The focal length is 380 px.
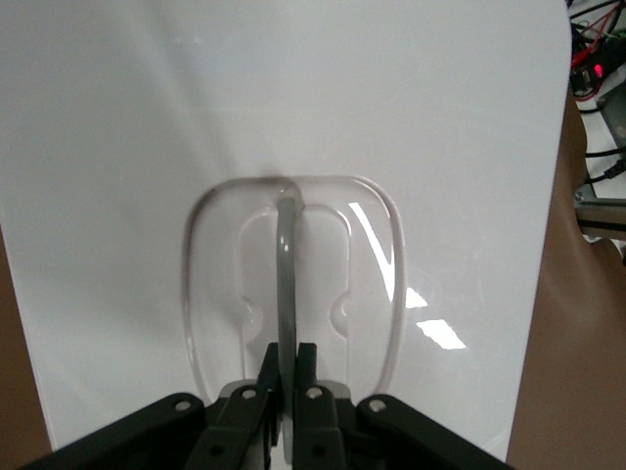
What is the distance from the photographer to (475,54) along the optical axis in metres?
0.16

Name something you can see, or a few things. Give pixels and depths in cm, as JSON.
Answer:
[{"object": "thin grey handle", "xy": [286, 284], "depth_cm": 14.8}]

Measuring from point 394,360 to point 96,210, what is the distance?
0.16 meters

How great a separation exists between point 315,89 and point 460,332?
14.2 centimetres

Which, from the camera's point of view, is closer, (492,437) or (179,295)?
(179,295)

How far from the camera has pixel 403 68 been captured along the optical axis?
16.6 centimetres

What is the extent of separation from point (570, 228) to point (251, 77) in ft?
1.70

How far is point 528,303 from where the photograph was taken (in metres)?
0.19

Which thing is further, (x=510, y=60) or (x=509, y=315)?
(x=509, y=315)

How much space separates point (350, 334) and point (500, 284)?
0.262 feet

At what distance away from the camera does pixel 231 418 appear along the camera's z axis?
0.335ft

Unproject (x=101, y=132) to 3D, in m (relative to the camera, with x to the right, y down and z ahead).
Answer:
(-0.093, -0.046, 0.162)

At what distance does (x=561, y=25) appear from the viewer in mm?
160

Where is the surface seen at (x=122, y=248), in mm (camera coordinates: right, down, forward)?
(-92, 4, 179)

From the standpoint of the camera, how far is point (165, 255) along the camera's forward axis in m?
0.18

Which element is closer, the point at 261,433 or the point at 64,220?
the point at 261,433

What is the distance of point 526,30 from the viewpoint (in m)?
0.16

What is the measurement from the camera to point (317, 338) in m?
0.19
